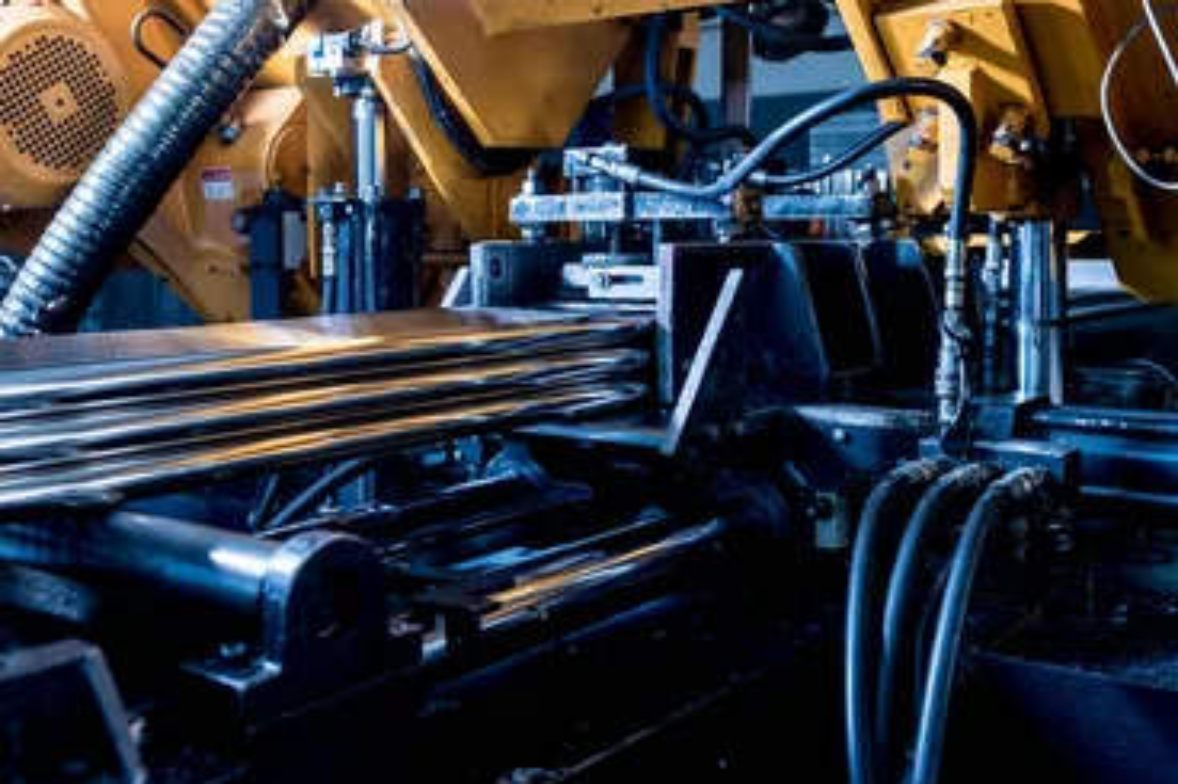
The camera sees the electrical wire located at x=1166, y=62 at a depth of 2.80 m.
Comparing the shiny steel bar located at x=228, y=356 and the black cable located at x=808, y=126, the more distant object is the black cable.
